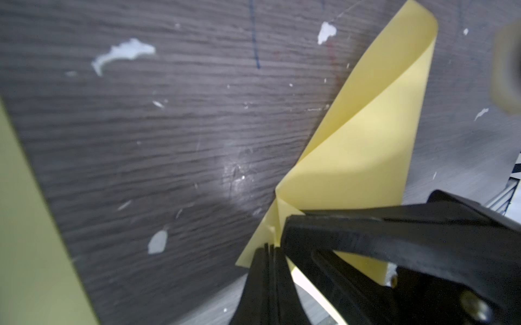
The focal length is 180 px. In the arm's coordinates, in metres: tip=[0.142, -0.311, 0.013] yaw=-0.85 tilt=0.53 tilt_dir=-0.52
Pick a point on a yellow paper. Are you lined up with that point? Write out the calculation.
Yellow paper: pixel (55, 293)
Spot straight below the gripper: (261, 259)
Gap right in the image ~ -0.074 m
Gap up in the image ~ 0.022 m (measured in the arm's xy plane; from this camera angle, the point appears below the landing spot)
Image right, in the arm's axes = (cos(yaw), sin(yaw)) = (cos(-0.85), sin(-0.85)) = (0.660, -0.751)
Image up, in the arm's axes = (-sin(yaw), cos(yaw)) = (0.751, 0.660)
Move = gap right * image right + gap up * image up = -0.074 * (0.660, -0.751) + 0.022 * (0.751, 0.660) = (-0.032, 0.070) m
Target = tip + move = (0.142, -0.311) + (-0.032, 0.070) = (0.110, -0.241) m
Distance to move = sqrt((-0.032)**2 + 0.070**2) = 0.077 m
Lined up (within 0.02 m)? 0.077 >= 0.02, so no
